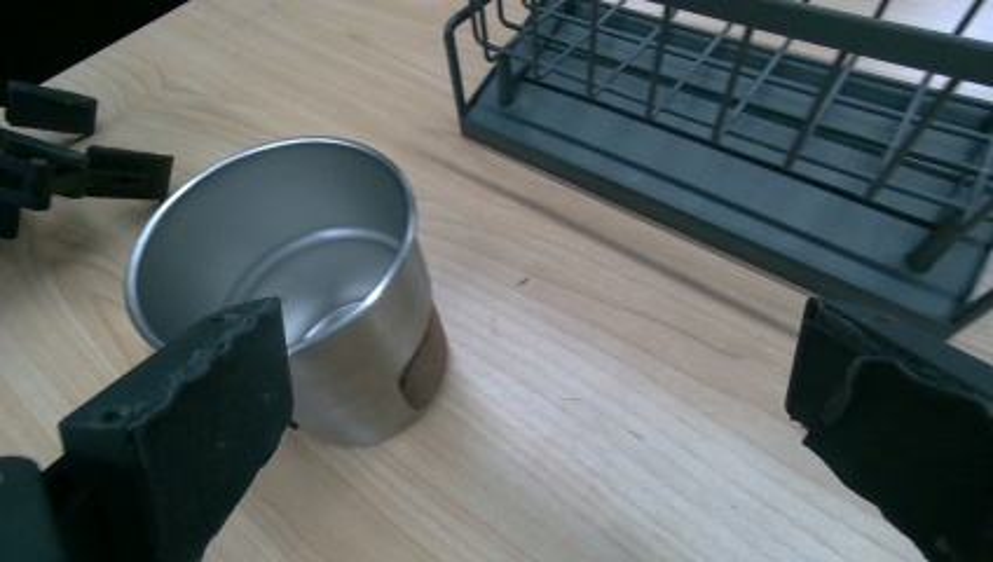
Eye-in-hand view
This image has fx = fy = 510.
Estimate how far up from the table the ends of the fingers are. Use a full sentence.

The tool tip's height over the table is 0.084 meters.

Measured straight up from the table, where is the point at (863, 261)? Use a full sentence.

Relative to the table, the height of the point at (863, 261) is 0.016 meters.

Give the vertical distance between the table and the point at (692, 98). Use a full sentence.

Measured up from the table, the point at (692, 98) is at 0.027 meters.

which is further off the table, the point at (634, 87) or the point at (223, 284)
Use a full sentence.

The one that's higher is the point at (223, 284).

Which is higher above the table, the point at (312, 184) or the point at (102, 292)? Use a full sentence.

Of the point at (312, 184) and the point at (102, 292), the point at (312, 184) is higher.

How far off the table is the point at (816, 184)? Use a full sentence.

Relative to the table, the height of the point at (816, 184) is 0.023 meters.

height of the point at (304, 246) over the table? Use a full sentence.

Relative to the table, the height of the point at (304, 246) is 0.042 meters.

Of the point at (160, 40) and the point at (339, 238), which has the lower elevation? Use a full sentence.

Of the point at (160, 40) and the point at (339, 238), the point at (160, 40) is lower.

